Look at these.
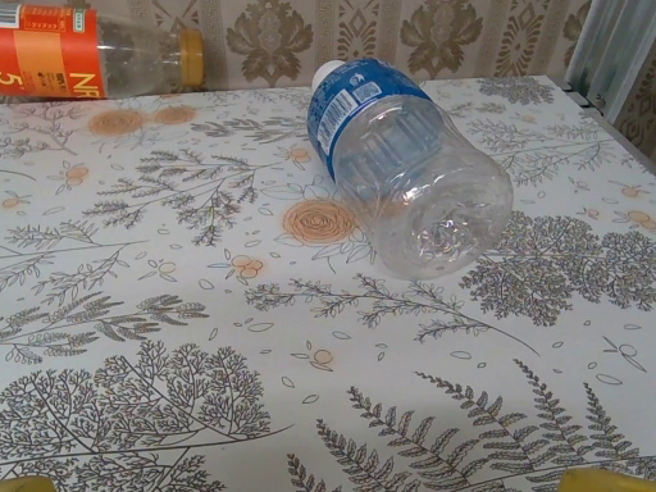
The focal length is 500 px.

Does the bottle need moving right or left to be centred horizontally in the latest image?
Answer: Left
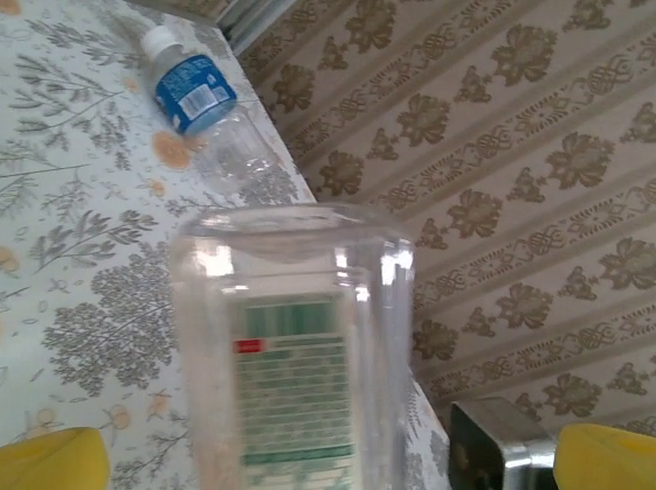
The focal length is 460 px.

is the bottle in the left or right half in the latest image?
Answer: Left
